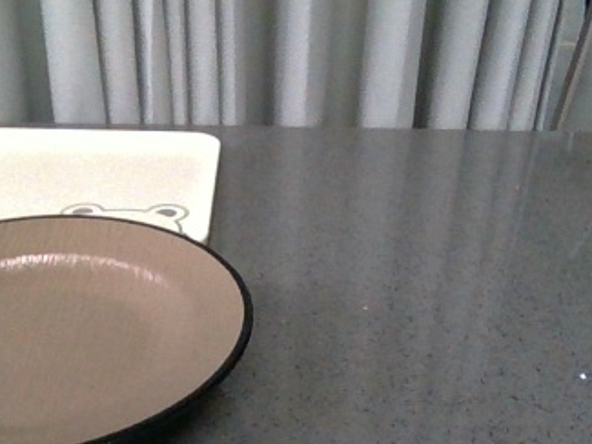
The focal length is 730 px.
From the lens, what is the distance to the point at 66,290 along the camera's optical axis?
423 mm

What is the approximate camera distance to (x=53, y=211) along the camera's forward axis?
579 millimetres

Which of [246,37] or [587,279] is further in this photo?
[246,37]

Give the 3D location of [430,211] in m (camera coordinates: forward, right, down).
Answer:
(0.619, 0.112, -0.007)

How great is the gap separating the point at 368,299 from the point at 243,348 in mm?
157

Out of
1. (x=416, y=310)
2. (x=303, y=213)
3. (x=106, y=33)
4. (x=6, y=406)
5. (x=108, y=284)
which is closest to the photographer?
(x=6, y=406)

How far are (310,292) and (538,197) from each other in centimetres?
27.7

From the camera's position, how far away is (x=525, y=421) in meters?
0.369

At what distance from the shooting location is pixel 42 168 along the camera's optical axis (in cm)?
67.2

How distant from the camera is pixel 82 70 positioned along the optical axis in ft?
2.534

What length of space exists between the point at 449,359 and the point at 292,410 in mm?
105

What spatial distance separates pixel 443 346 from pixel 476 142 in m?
0.408

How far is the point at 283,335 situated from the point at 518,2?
0.511 meters

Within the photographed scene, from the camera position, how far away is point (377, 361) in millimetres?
413

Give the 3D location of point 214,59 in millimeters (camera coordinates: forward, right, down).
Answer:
(787, -88, -170)

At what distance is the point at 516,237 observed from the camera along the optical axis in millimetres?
579

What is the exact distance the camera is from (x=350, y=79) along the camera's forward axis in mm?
841

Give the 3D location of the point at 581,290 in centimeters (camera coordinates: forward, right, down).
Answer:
(50.4, 19.4, 4.8)

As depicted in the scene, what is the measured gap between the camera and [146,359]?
36.8 centimetres

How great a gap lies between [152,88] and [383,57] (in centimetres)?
25.0

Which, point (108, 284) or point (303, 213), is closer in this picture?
point (108, 284)

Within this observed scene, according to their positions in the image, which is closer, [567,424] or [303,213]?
[567,424]

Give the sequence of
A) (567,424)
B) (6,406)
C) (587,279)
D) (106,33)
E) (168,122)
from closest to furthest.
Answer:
(6,406)
(567,424)
(587,279)
(106,33)
(168,122)
